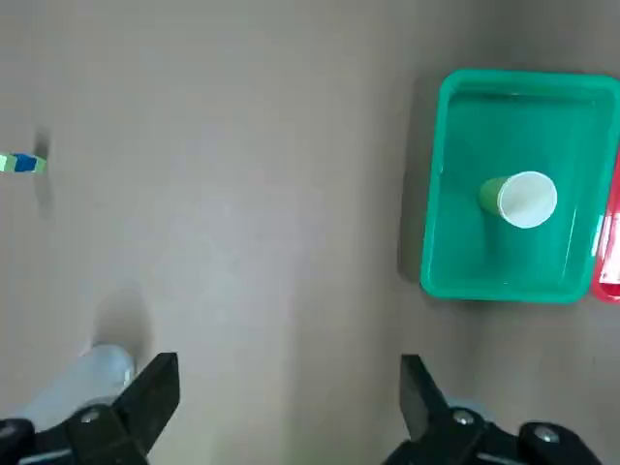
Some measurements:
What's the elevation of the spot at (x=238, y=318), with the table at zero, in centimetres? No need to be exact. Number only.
0
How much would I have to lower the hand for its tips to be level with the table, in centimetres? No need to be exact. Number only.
44
